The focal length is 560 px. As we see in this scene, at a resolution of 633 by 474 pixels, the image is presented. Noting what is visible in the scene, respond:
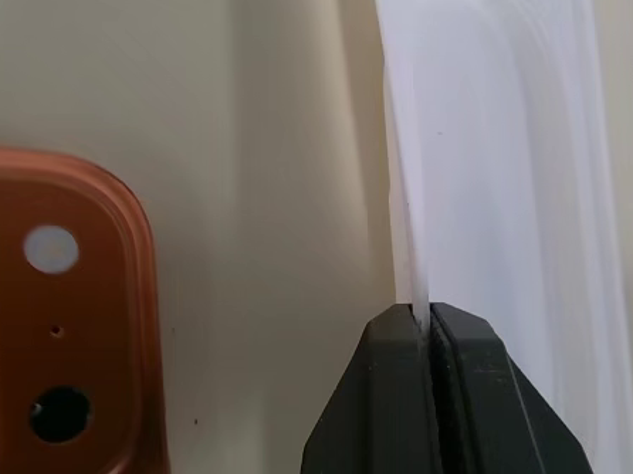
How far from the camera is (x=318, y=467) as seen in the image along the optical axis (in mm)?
62

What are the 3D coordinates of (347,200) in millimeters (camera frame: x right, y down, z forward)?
(7, -7, 118)

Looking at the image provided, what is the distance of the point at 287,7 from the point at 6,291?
7.7 centimetres

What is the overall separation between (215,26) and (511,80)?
7.8cm

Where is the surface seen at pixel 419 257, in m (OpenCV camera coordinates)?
(0.022, 0.004, 0.119)

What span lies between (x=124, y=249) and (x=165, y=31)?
0.04 meters

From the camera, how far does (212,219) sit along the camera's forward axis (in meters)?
0.10

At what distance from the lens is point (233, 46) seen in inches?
4.37

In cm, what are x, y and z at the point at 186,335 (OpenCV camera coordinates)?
(-2.2, 1.7, 9.6)

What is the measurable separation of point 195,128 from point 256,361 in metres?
0.04

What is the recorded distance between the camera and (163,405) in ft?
0.29

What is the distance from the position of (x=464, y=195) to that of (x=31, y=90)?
0.09 metres

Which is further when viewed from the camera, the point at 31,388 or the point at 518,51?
the point at 518,51

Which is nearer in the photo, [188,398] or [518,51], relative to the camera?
[188,398]

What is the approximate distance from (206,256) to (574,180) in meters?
0.11

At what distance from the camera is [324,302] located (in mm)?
111

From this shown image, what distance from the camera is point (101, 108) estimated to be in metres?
0.10

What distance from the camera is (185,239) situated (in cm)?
9.9

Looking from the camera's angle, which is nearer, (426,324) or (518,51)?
(426,324)

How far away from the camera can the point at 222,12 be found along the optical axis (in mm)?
111

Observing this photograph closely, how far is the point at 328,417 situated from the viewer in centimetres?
6.7
